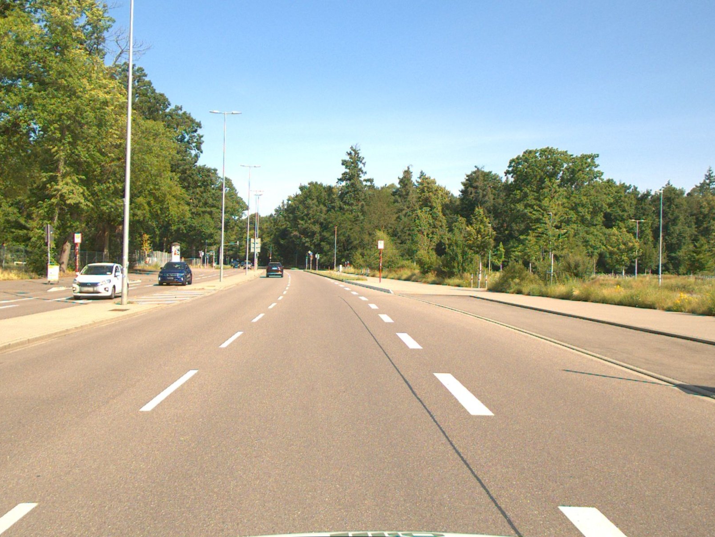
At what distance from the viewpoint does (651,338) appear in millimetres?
14765

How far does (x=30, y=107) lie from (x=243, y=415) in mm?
38326

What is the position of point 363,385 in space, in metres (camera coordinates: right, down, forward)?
(0.07, 1.38, 8.96)

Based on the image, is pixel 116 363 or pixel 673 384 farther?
pixel 116 363

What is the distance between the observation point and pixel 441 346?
1343cm

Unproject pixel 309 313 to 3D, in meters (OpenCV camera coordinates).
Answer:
(-1.44, 1.27, 21.45)

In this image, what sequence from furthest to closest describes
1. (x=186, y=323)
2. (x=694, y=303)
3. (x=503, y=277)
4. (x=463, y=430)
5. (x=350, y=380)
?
1. (x=503, y=277)
2. (x=694, y=303)
3. (x=186, y=323)
4. (x=350, y=380)
5. (x=463, y=430)

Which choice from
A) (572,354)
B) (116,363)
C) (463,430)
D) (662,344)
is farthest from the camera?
(662,344)

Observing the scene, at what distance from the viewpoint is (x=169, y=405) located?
778 cm

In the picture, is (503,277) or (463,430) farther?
(503,277)

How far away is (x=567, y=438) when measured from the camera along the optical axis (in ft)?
21.3

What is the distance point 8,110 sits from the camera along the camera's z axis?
130ft

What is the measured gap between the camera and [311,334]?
50.1 feet

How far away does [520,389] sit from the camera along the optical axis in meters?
8.88

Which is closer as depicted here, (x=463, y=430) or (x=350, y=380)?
(x=463, y=430)

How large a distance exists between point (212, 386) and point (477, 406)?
3.25m

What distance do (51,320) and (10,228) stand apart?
59776 mm

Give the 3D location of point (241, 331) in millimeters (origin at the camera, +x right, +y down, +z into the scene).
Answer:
(-2541, 1325, 15832)

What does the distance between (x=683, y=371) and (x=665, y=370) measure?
24 centimetres

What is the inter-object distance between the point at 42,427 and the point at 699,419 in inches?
255

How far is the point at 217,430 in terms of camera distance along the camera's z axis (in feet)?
21.7

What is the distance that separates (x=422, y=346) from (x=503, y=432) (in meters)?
6.76

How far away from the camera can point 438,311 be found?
2334 centimetres
